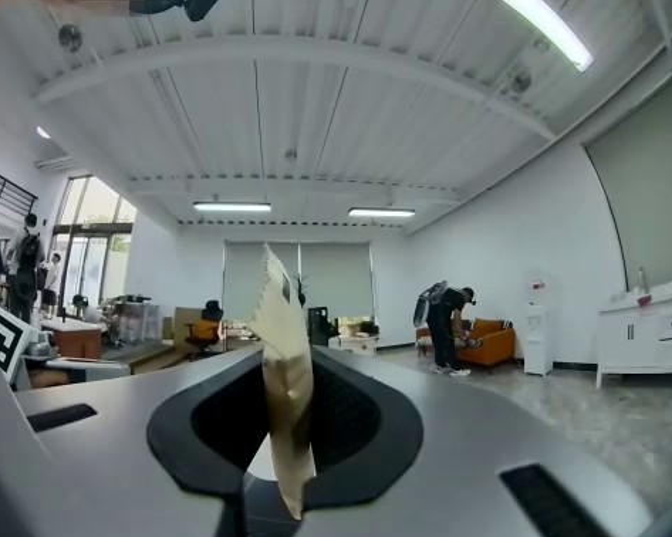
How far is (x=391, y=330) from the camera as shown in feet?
16.55

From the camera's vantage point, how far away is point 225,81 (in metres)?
1.23

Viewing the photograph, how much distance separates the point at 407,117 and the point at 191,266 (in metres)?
4.76

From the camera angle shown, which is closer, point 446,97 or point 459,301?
point 446,97

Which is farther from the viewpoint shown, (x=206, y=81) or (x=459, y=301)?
(x=459, y=301)

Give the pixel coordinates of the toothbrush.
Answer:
(286, 429)

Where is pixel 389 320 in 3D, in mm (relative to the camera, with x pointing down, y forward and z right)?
(1208, 5076, 1265)

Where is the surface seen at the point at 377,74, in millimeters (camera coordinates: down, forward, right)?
(-1603, 1414, 430)

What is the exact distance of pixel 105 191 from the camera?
361.2 centimetres

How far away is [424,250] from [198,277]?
5.14 meters

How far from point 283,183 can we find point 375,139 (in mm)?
1413

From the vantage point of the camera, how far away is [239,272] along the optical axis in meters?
4.43

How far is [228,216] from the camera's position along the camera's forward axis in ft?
13.14

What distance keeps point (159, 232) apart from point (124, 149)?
2850 mm

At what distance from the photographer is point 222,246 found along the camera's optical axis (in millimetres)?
4312

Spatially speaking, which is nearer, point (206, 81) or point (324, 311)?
point (206, 81)

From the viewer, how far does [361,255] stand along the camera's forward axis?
209.69 inches

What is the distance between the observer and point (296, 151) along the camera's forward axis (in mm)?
2305
